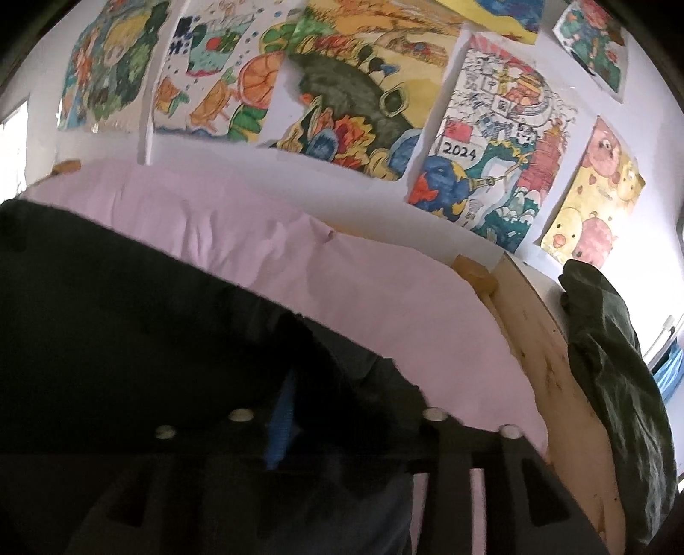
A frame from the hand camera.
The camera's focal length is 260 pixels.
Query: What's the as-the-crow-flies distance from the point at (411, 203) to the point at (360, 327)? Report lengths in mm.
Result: 288mm
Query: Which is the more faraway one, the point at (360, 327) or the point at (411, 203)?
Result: the point at (411, 203)
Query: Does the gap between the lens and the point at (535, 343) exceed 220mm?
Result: Yes
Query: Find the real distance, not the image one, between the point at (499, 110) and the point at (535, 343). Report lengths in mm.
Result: About 394mm.
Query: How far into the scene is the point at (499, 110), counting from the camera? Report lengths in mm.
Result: 307mm from the camera.
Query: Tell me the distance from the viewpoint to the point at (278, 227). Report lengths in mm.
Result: 359mm or so.
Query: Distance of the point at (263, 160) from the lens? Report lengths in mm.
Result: 410mm or so.
